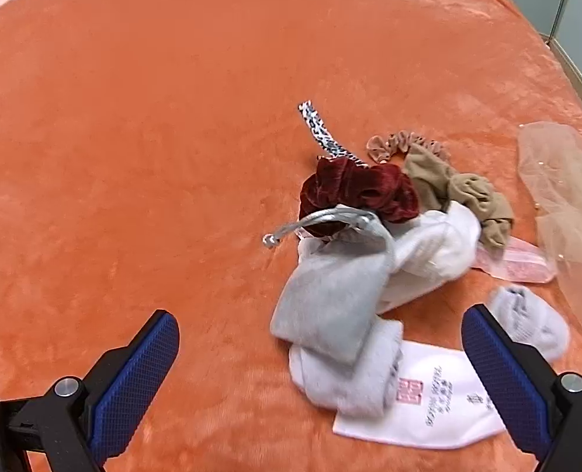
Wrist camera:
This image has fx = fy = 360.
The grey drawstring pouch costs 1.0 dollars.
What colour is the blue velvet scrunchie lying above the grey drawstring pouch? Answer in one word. Red
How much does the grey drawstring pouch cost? The grey drawstring pouch costs 1.0 dollars.
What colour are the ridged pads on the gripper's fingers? The ridged pads are blue.
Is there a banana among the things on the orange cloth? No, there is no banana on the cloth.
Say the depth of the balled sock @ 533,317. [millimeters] 181
